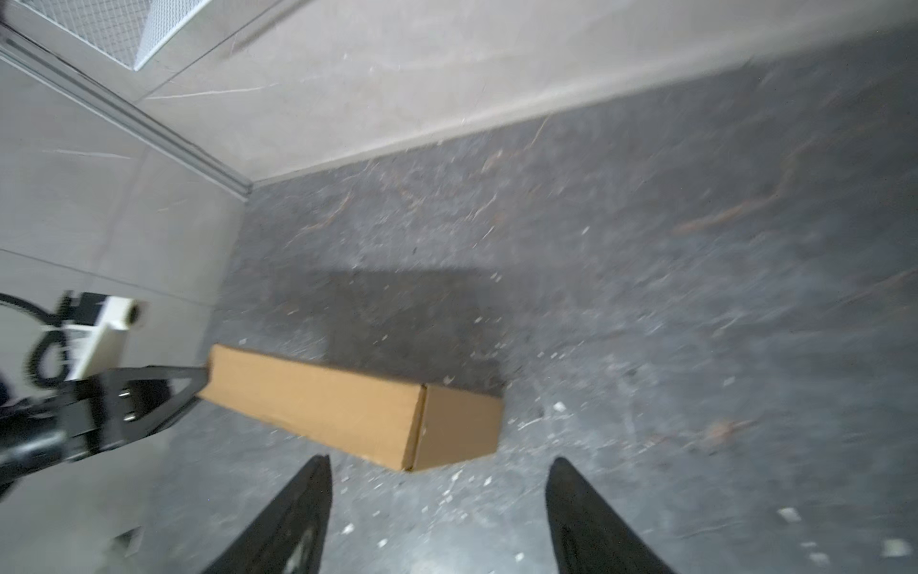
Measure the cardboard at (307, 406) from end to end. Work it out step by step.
Real span ≈ 29.7 cm
Edges: (205, 387), (497, 443)
Span in pixels = √((497 - 205)² + (443 - 387)²) = 297 px
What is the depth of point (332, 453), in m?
0.427
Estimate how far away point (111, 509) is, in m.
0.603
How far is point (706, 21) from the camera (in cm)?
33.1
